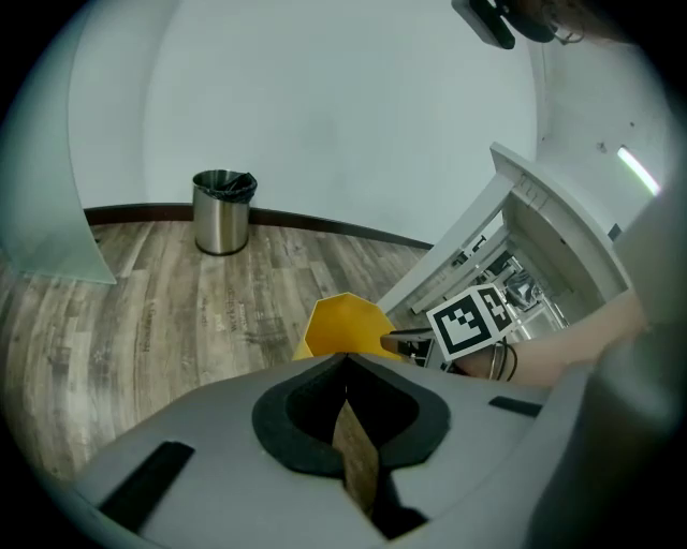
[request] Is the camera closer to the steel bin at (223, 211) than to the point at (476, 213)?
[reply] No.
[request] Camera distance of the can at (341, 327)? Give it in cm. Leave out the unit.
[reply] 45.7
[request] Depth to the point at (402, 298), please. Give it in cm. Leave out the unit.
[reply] 48.0
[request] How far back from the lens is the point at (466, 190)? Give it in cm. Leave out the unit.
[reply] 136.4
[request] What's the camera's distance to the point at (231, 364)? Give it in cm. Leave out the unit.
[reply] 37.5
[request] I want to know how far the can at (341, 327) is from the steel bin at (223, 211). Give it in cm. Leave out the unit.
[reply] 56.6
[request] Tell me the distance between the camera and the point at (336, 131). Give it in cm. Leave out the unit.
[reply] 62.6
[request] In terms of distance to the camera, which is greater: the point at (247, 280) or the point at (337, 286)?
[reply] point at (337, 286)
